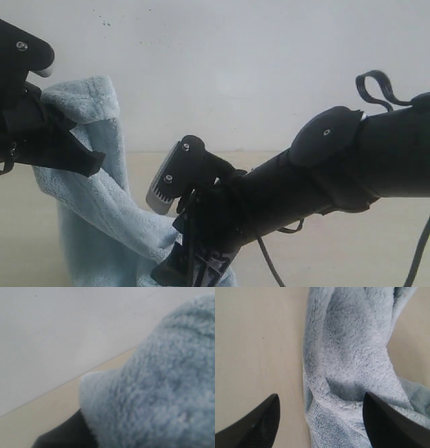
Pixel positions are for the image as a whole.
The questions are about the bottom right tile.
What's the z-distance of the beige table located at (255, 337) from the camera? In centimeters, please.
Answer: Approx. 30.1 centimeters.
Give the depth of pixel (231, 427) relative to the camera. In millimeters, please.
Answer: Approx. 73 millimeters.
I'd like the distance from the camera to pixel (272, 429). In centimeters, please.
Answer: Approx. 9.9 centimeters.
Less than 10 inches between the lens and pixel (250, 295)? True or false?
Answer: False.
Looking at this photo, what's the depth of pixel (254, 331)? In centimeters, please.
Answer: Approx. 30.6 centimeters.
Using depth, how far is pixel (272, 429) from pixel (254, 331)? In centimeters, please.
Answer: Approx. 24.6 centimeters.
